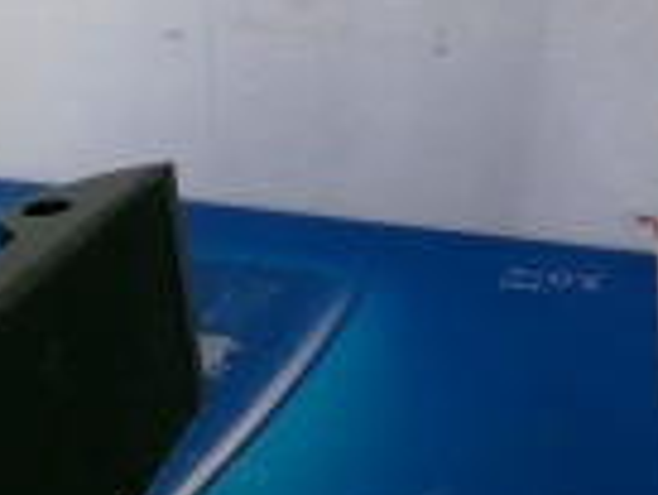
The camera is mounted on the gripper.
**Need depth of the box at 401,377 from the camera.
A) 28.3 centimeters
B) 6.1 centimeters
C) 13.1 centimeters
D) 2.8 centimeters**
A)

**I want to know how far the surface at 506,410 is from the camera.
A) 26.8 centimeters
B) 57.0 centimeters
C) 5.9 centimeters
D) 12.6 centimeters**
A)

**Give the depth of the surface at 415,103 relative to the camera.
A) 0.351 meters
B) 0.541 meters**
A)

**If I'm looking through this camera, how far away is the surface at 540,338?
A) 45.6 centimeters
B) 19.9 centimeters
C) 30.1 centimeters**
C)

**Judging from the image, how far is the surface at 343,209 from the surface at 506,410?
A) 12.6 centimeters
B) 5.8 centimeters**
A)

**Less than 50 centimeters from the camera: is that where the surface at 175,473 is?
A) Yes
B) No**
A)

